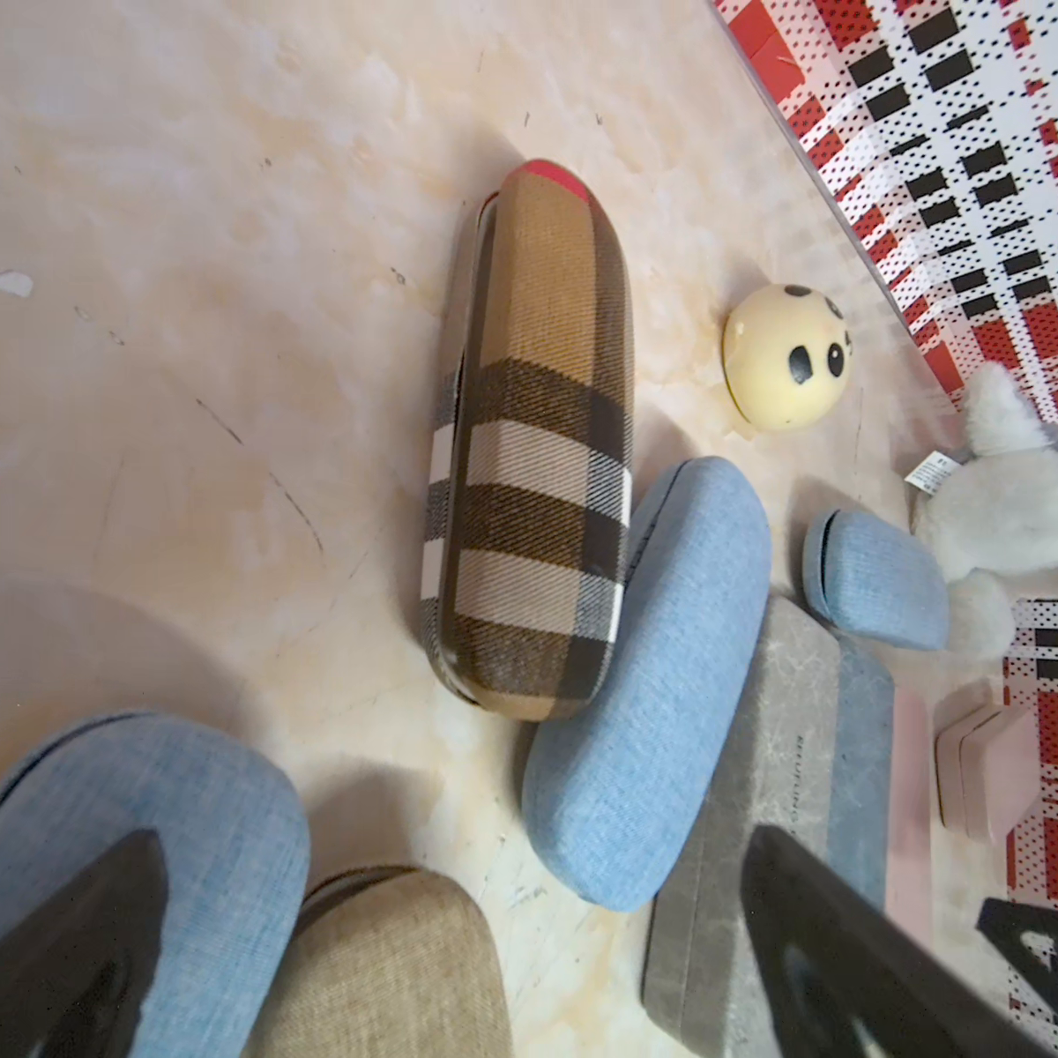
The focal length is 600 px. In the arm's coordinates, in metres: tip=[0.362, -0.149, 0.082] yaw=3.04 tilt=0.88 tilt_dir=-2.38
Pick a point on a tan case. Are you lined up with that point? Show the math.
Tan case: at (391, 962)
Spot straight below the gripper: (279, 774)
Gap right in the image ≈ 0.013 m
Gap up in the image ≈ -0.032 m
Image right, in the arm's axes = (cos(yaw), sin(yaw)) = (cos(3.04), sin(3.04)) = (-0.995, 0.101)
Image up, in the arm's axes = (-sin(yaw), cos(yaw)) = (-0.101, -0.995)
Move = gap right × image right + gap up × image up = 0.013 × (-0.995, 0.101) + (-0.032) × (-0.101, -0.995) = (-0.010, 0.033) m
Target = tip + move = (0.362, -0.149) + (-0.010, 0.033) = (0.352, -0.116) m
Distance to move = √((-0.010)² + 0.033²) = 0.034 m
Lined up (within 0.02 m)? 0.034 ≥ 0.02, so no
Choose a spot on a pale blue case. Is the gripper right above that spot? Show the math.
Pale blue case: at (217, 851)
Spot straight below the gripper: (279, 774)
Gap right in the image ≈ -0.025 m
Gap up in the image ≈ -0.004 m
Image right, in the arm's axes = (cos(yaw), sin(yaw)) = (cos(3.04), sin(3.04)) = (-0.995, 0.101)
Image up, in the arm's axes = (-sin(yaw), cos(yaw)) = (-0.101, -0.995)
Move = gap right × image right + gap up × image up = -0.025 × (-0.995, 0.101) + (-0.004) × (-0.101, -0.995) = (0.025, 0.001) m
Target = tip + move = (0.362, -0.149) + (0.025, 0.001) = (0.387, -0.148) m
Distance to move = √(0.025² + 0.001²) = 0.025 m
Lined up (within 0.02 m)? 0.025 ≥ 0.02, so no
